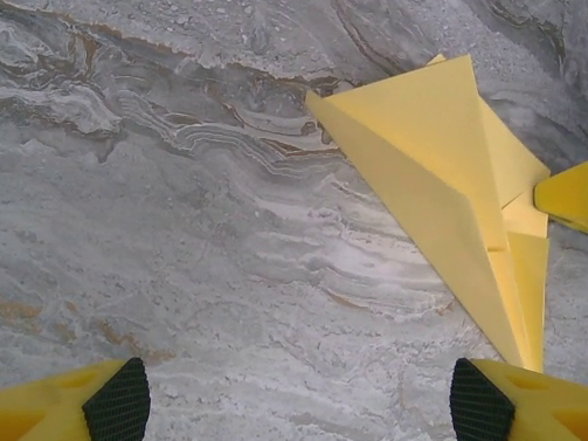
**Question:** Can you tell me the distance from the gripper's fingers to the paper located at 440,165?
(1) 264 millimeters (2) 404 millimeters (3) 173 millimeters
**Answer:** (3) 173 millimeters

